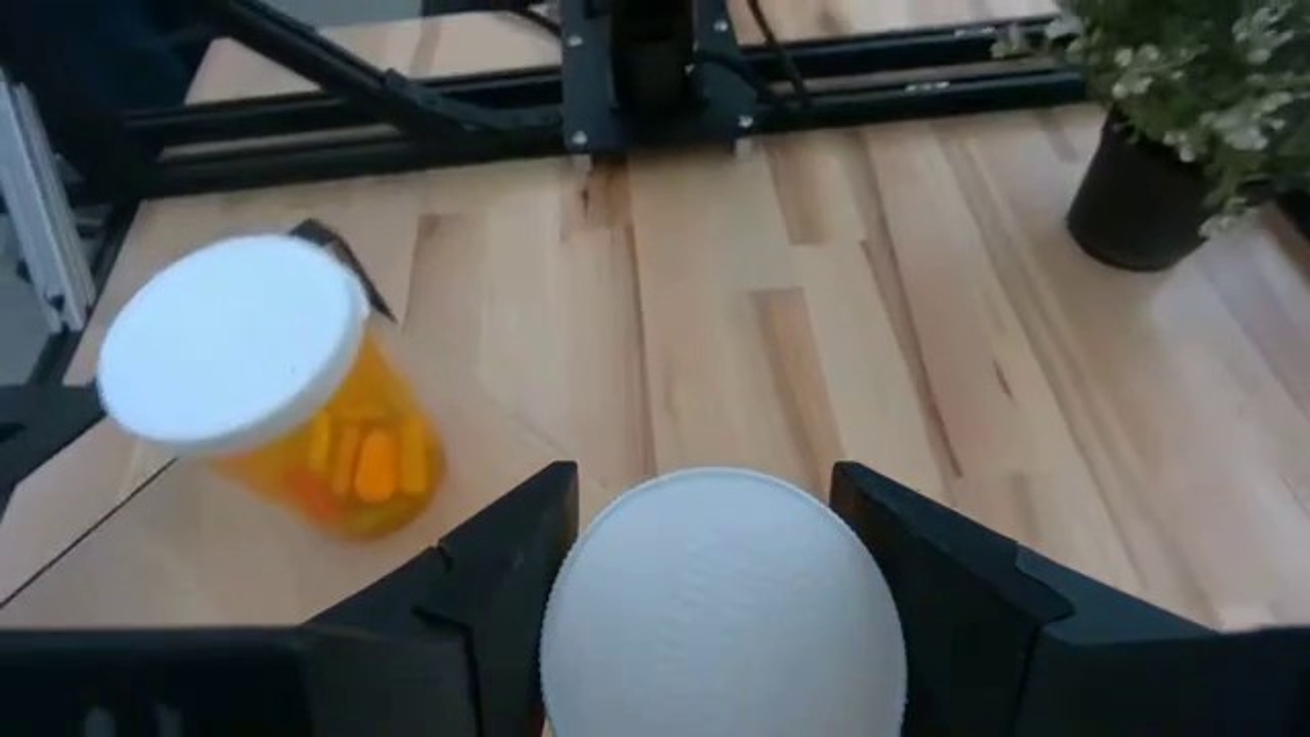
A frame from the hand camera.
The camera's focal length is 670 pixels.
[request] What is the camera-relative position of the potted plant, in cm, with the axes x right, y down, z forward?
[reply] 21.2, -12.0, 25.7
